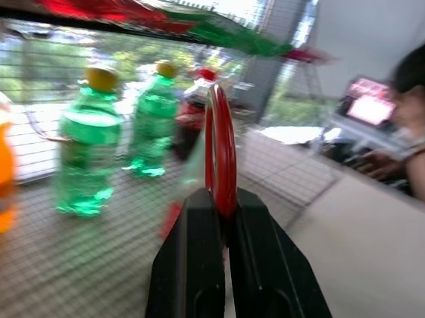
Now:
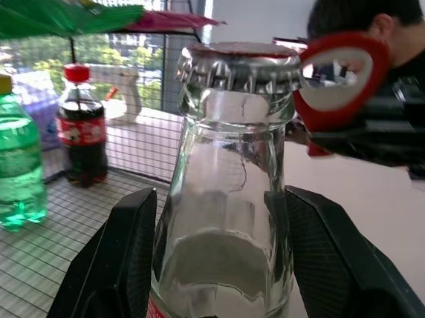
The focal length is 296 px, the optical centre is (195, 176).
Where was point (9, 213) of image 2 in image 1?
[138, 163]
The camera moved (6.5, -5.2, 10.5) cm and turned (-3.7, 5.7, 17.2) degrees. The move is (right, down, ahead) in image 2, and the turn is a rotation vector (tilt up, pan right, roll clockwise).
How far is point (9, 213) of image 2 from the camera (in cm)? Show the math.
Match in image 1: (138, 163)
Lens distortion: small
With the camera's turn undone = (138, 163) rotated by (3.7, -5.7, -17.2) degrees = (103, 166)
Parallax in x = 103 − 9 = 94 px
Pixels from centre = 103 − 195 = -92 px
Depth = (focal length × move right − pixels from centre × move ahead) ÷ parallax = (296 × 6.5 − (-92) × 10.5) ÷ 94 = (1924 − (-966)) ÷ 94 = 2890 ÷ 94 = 30.7 cm
